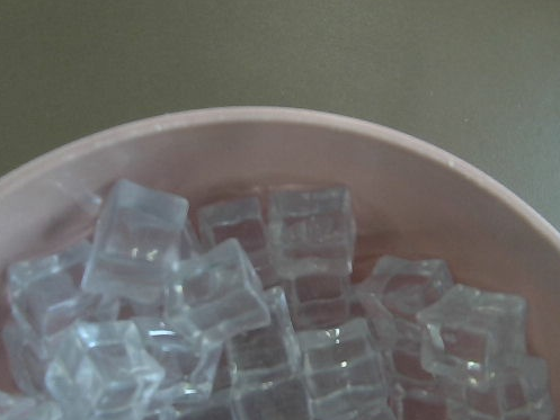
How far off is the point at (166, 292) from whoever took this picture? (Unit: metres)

0.144

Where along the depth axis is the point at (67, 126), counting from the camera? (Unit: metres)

0.212

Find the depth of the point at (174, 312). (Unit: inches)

5.7

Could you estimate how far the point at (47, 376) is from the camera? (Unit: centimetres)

14.0

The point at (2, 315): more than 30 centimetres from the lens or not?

no

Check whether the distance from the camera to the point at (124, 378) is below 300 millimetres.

yes

